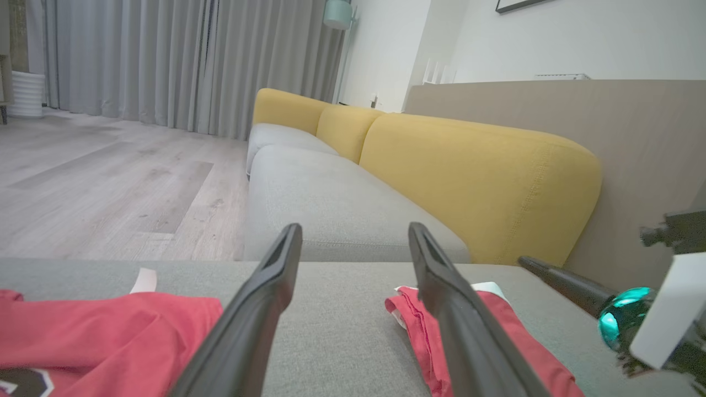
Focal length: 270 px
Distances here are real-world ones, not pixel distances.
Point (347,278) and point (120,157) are 2.069 meters apart.
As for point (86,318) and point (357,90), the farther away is point (357,90).
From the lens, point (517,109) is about 1.057 meters away.
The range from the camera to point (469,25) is 1.705 meters.
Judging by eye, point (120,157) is 1.708 meters from the camera.
